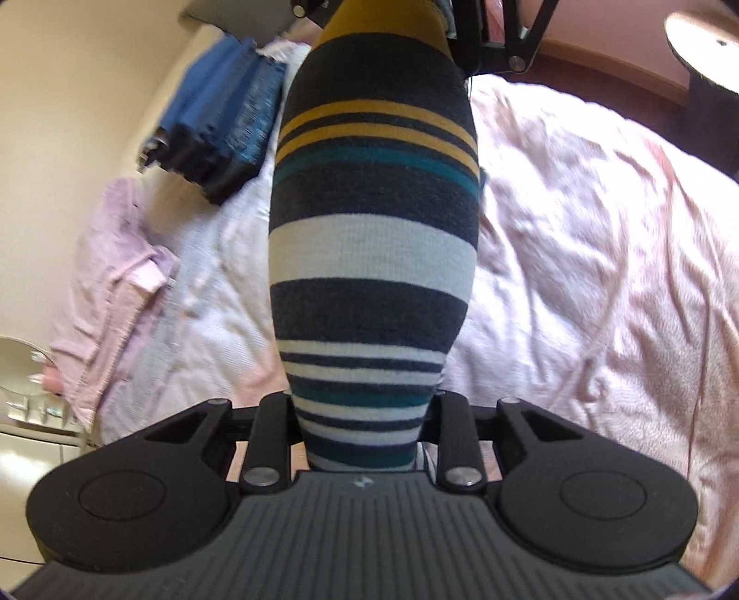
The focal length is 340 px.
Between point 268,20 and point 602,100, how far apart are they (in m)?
1.183

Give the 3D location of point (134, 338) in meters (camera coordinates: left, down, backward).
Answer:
(0.644, 0.083, -0.771)

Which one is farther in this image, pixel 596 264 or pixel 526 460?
pixel 596 264

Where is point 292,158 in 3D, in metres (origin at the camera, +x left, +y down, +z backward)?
(0.019, -0.036, -0.077)

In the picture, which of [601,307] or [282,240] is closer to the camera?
[282,240]

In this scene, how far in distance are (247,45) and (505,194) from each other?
715 mm

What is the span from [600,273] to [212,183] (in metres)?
0.733

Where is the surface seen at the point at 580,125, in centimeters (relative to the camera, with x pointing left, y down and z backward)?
(-22.7, -19.8, -28.5)

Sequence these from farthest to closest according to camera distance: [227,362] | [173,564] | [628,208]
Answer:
[227,362] → [628,208] → [173,564]

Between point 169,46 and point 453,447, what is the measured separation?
59.88 inches

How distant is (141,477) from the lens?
0.052m

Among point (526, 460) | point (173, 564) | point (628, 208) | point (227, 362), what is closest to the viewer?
point (173, 564)

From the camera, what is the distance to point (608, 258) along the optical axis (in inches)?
10.22

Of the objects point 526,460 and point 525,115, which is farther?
point 525,115

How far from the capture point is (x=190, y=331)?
68.0 centimetres

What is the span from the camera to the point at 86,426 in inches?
31.78

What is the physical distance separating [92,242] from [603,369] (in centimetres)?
107.7

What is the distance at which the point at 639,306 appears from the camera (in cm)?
23.6

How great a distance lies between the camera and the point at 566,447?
65 mm

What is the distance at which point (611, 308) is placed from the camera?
9.96 inches

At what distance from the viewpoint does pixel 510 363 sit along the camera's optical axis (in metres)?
0.298

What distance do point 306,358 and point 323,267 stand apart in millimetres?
23

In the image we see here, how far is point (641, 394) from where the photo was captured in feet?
0.722
